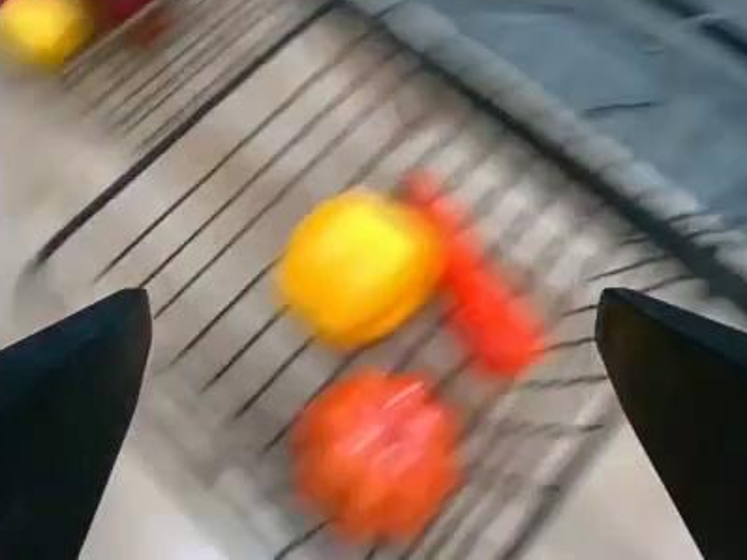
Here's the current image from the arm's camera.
Reading the objects left to right like words in a sentence, does the tomato located at (x=374, y=435) come before or after the plump yellow toy pepper located at (x=40, y=25)?
After.
To get the plump yellow toy pepper located at (x=40, y=25) sliding away from the tomato located at (x=374, y=435), which side of it do I hit, right or left, camera view?
Right.
Judging sizes from this photo as if everything were the same distance away, would you underestimate or overestimate the size of the plump yellow toy pepper located at (x=40, y=25) relative to the tomato located at (x=374, y=435)?
Underestimate.
